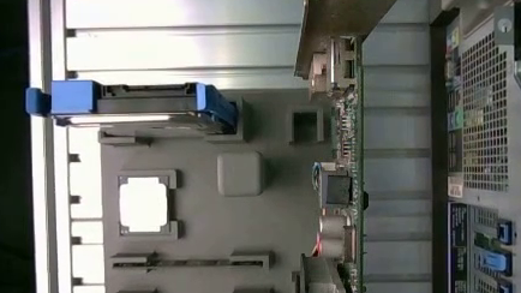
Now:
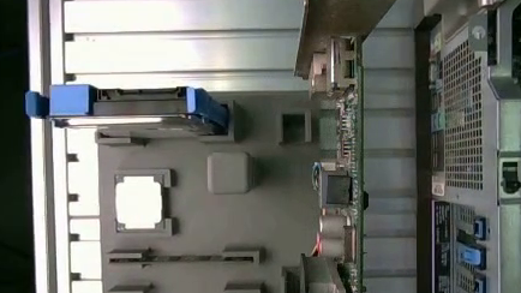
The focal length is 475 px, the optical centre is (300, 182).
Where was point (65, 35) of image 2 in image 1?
[66, 31]
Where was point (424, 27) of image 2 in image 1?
[440, 21]
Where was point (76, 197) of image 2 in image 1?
[78, 199]
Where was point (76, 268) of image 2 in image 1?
[78, 272]
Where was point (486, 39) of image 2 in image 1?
[513, 32]
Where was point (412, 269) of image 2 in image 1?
[427, 274]
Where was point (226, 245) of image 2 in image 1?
[234, 249]
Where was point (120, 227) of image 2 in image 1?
[124, 230]
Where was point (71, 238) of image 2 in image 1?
[73, 241]
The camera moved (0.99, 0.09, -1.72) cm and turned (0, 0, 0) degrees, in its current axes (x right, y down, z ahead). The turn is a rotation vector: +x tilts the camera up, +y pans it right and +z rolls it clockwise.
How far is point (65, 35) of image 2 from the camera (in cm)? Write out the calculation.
Same point in image 1: (66, 31)
Lens distortion: small
With the camera's turn undone = (66, 31) rotated by (0, 0, 0) degrees = (66, 31)
Disparity in y = 31 − 35 = -4 px, too small to triangulate
Depth by eye ≈ 47.0 cm
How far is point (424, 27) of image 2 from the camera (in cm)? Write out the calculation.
Same point in image 1: (440, 21)
Lens distortion: small
With the camera's turn undone = (440, 21) rotated by (0, 0, 0) degrees = (440, 21)
Disparity in x = 440 − 424 = 16 px
Pixels from centre = 440 − 300 = 140 px
Depth = (focal length × move right − pixels from centre × move ahead) ÷ disparity = (475 × 0.99 − 140 × (-1.72)) ÷ 16 = (470.25 − (-240.8)) ÷ 16 = 711.05 ÷ 16 = 44.4 cm
